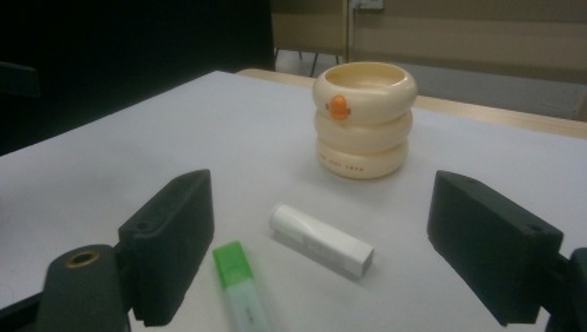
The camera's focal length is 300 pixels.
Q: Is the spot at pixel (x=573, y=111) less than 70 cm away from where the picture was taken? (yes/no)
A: no
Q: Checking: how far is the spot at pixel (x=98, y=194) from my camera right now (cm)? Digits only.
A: 34.0
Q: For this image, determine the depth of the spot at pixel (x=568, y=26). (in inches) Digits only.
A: 47.4
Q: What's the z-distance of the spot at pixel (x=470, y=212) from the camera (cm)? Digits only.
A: 8.0
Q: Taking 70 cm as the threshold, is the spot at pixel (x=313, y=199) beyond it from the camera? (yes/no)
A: no
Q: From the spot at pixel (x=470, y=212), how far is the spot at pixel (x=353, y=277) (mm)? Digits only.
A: 162
